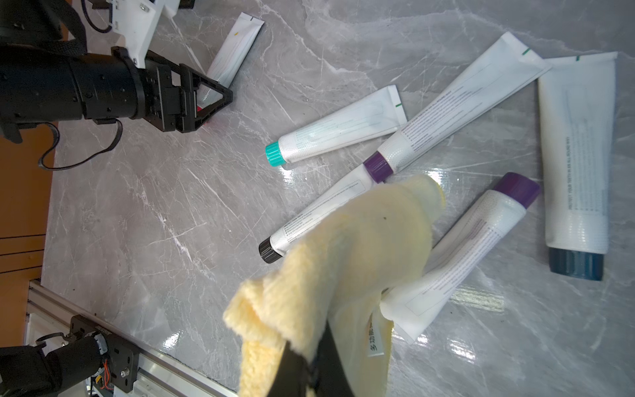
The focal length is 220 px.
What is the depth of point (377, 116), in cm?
24.0
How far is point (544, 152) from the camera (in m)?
0.187
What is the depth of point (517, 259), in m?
0.199
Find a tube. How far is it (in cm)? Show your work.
Location: (371, 117)
Opposite edges: (272, 165), (401, 103)
Size in pixels = sqrt((401 - 272)**2 + (165 - 103)**2) = 143 px
True size ~ 15.9 cm
Distance = focal length * true size / size in pixels = 220 * 15.9 / 143 = 24.5 cm
